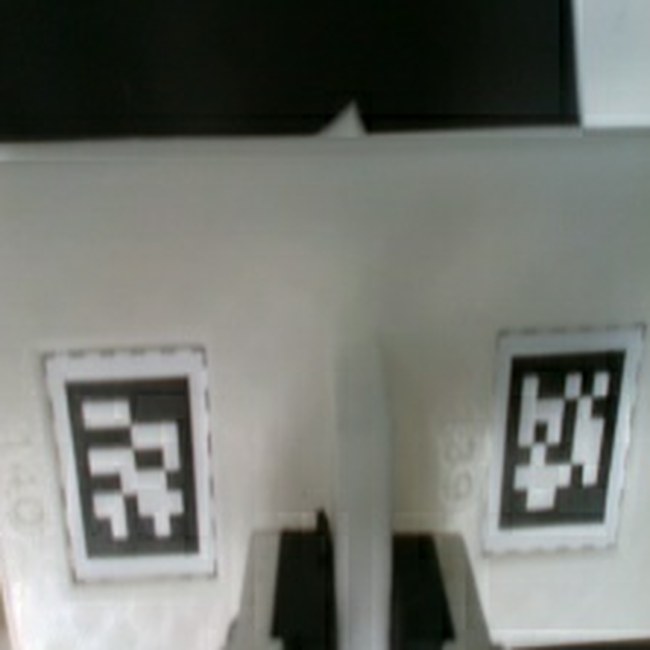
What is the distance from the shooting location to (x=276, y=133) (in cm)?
14.1

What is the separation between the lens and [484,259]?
103 mm

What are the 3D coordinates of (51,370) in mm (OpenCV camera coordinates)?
(-61, 6, 105)

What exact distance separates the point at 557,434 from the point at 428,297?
3.8 cm

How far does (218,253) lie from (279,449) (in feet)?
0.097

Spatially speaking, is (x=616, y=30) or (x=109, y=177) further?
(x=616, y=30)

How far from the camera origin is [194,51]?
135 mm

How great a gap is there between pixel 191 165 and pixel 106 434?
4.1 cm

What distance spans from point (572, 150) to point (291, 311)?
6.4cm

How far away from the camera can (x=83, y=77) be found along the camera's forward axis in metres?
0.136

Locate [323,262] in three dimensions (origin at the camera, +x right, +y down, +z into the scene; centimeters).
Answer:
(0.0, -0.8, 10.2)

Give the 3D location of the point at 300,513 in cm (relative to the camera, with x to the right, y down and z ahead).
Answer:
(-0.6, 2.6, 11.2)

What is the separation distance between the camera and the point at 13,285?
10.1 cm

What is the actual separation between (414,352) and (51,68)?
114 mm

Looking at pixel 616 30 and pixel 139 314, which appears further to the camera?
pixel 616 30

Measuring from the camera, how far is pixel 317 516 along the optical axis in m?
0.112

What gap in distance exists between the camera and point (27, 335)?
4.06 inches

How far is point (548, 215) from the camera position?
0.101 metres

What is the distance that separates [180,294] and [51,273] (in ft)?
0.090

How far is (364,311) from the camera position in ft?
0.342

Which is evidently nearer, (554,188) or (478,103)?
(554,188)
